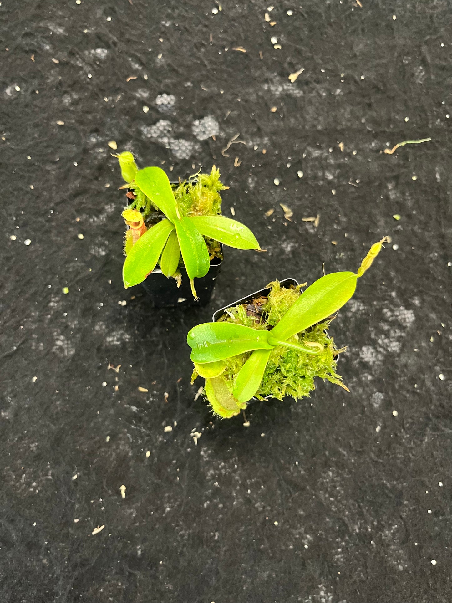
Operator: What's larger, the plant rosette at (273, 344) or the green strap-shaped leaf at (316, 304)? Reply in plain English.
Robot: The plant rosette is the larger one.
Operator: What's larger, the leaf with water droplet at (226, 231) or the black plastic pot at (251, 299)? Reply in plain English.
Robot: The black plastic pot is the larger one.
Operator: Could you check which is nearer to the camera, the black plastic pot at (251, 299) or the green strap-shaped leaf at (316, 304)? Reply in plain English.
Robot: The green strap-shaped leaf is in front.
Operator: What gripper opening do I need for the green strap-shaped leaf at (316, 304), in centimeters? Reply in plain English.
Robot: About 2.4 cm.
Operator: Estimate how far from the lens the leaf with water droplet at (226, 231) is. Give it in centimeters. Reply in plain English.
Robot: Looks like 36.4 cm.
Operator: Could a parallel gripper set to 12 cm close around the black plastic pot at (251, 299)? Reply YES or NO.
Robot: YES
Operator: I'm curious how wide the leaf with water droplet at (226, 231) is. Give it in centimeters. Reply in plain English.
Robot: 1.9 cm, roughly.
